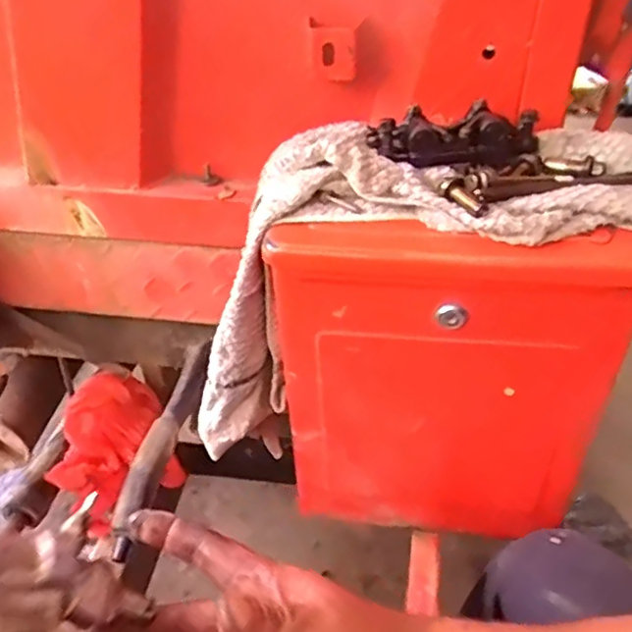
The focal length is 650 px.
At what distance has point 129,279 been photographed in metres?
0.739

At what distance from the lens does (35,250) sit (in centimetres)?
76.0

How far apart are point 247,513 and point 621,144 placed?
96.6cm

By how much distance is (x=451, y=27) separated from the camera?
0.624 m

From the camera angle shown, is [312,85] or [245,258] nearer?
[245,258]

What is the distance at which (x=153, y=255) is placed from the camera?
2.336ft

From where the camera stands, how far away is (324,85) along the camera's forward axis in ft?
1.883

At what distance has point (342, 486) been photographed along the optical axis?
618 millimetres

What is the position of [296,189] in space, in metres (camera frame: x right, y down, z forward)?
(-0.014, -0.093, 0.477)

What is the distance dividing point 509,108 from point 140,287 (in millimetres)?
436

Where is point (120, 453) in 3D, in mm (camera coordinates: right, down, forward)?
(-242, 170, 800)

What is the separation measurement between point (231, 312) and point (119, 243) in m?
0.263

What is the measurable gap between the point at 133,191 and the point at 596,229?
43.7cm

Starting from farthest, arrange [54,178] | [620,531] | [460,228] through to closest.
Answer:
[620,531], [54,178], [460,228]

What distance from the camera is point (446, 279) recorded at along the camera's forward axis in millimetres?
457

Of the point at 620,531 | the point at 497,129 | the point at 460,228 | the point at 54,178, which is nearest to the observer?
the point at 460,228

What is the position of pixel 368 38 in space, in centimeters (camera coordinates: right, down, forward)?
(4.4, -23.4, 54.6)

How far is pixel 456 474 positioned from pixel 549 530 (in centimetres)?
11.2

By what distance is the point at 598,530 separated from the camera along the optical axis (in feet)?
3.765

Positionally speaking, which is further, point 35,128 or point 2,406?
point 2,406

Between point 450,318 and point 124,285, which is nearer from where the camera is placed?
point 450,318

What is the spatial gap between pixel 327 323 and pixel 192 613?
222 mm

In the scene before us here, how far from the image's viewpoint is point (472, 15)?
0.564 metres
